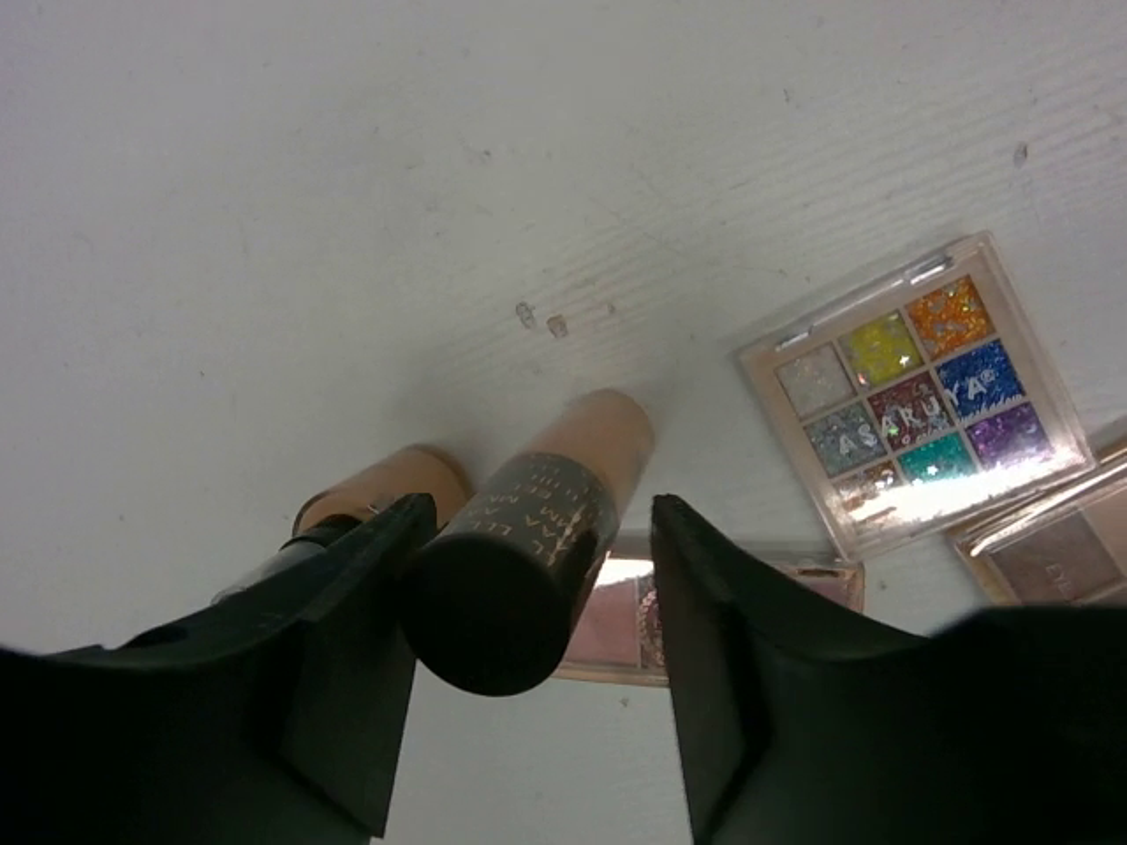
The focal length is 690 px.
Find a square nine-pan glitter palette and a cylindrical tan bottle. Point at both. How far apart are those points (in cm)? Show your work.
Square nine-pan glitter palette: pixel (902, 409), depth ≈ 19.2 cm
Cylindrical tan bottle: pixel (590, 462), depth ≈ 15.6 cm
Difference in the image plane ≈ 9.0 cm
Depth difference = 19.2 - 15.6 = 3.6 cm
Distance = √(difference in the image plane² + depth difference²) = √(9.0² + 3.6²) = 9.7 cm
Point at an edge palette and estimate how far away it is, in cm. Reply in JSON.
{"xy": [1057, 550], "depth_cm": 19.0}
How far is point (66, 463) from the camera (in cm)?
27.9
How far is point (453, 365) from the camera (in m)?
0.227
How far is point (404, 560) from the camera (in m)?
0.121
